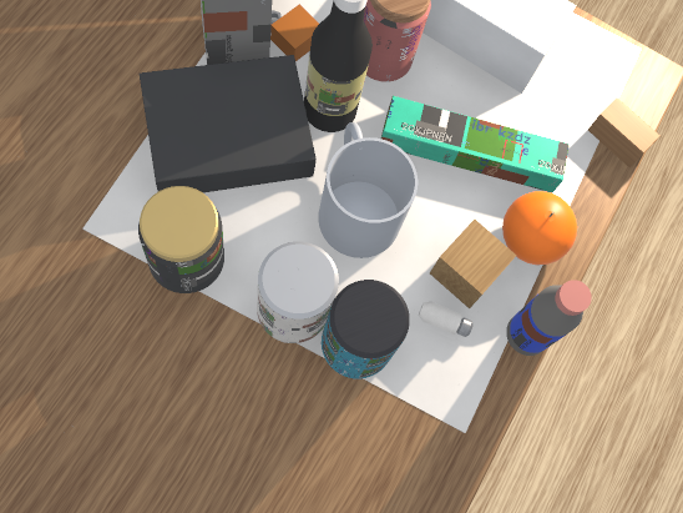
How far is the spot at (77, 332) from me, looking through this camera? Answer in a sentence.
Its depth is about 0.912 m.
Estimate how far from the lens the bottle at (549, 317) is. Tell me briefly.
Close to 0.839 m.
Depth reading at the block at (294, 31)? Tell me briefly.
Roughly 1.002 m.
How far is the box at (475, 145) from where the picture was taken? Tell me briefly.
Around 0.974 m.
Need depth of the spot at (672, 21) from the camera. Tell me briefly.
Approximately 2.033 m.
